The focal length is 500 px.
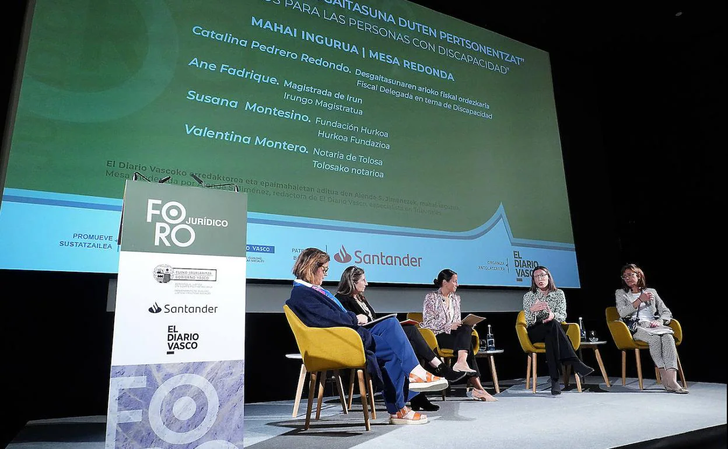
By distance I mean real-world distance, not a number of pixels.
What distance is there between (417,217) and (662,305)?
88.4 inches

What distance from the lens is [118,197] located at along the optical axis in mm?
3021

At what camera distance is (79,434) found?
8.66 ft

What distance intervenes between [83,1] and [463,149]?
10.4 ft

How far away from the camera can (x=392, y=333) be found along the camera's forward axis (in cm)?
285

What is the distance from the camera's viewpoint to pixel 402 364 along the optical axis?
277 cm

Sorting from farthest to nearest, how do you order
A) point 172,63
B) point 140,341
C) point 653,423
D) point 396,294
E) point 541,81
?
point 541,81
point 396,294
point 172,63
point 653,423
point 140,341

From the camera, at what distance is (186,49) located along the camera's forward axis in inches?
135

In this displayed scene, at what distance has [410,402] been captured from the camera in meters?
3.18

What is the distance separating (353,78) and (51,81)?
216 cm

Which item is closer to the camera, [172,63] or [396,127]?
[172,63]

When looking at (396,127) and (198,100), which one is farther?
(396,127)

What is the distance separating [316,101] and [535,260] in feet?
8.43

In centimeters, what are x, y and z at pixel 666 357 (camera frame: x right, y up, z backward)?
(239, -105, -393)

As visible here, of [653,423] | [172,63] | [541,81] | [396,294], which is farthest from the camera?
[541,81]

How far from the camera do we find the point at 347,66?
163 inches

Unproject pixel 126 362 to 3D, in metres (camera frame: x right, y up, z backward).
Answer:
(-0.77, -0.45, -1.61)

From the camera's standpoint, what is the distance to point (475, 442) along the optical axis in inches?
91.7

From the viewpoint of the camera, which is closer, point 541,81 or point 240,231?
point 240,231

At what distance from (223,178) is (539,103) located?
3.57 m

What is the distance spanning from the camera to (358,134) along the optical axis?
407 centimetres

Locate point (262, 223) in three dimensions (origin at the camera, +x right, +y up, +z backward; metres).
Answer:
(-0.71, 0.01, -3.47)

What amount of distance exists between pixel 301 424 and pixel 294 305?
71 cm
